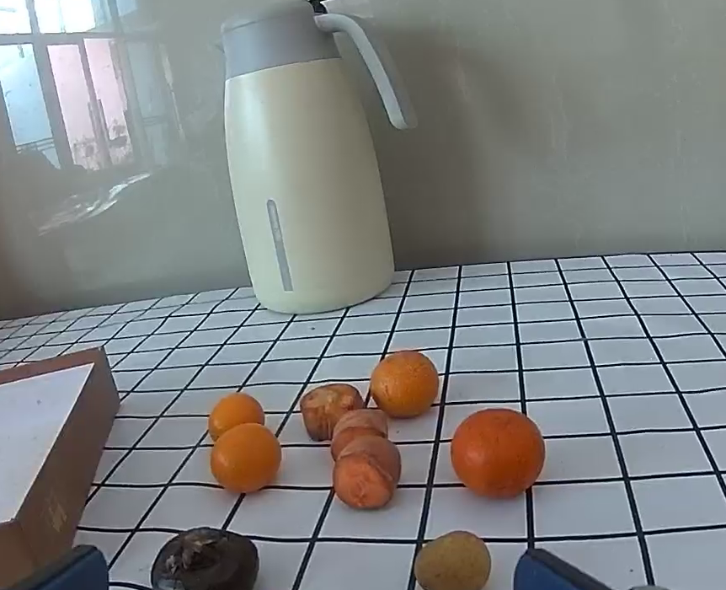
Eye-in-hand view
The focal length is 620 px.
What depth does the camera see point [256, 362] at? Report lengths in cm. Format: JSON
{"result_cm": 46.4}
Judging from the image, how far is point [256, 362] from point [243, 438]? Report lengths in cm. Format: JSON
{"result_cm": 17.0}
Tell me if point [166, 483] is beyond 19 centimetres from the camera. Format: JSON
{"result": true}
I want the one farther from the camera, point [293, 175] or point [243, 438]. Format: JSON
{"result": "point [293, 175]"}
